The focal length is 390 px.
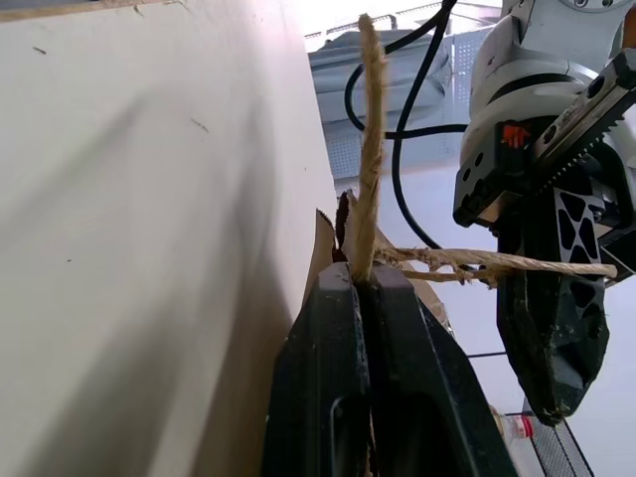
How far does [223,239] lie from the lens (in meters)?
0.129

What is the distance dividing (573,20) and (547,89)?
0.196 ft

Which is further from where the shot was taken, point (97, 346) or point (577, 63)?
point (577, 63)

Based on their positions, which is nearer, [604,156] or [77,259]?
[77,259]

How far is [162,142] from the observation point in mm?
101

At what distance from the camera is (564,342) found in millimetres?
114

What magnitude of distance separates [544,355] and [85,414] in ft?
0.380

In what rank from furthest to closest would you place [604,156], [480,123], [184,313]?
1. [480,123]
2. [604,156]
3. [184,313]

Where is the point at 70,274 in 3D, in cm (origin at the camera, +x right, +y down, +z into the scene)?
(-4.2, 0.7, 6.8)

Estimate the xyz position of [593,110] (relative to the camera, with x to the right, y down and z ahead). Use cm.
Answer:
(8.1, -3.6, 11.1)

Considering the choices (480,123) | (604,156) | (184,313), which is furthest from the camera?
(480,123)

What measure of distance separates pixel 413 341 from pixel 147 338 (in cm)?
5.3

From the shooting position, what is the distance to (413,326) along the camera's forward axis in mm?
67

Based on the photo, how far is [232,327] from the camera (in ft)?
0.391

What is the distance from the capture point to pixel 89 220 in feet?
0.241

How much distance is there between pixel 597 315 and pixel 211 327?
118 millimetres

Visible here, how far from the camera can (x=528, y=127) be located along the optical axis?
0.485 feet

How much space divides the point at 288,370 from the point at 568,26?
0.704 ft

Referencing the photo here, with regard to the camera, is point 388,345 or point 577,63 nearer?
point 388,345

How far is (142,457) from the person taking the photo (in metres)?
0.074

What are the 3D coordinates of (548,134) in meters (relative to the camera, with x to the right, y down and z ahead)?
(0.076, -0.033, 0.126)

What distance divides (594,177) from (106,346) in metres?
0.152

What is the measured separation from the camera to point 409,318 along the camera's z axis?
2.68 inches
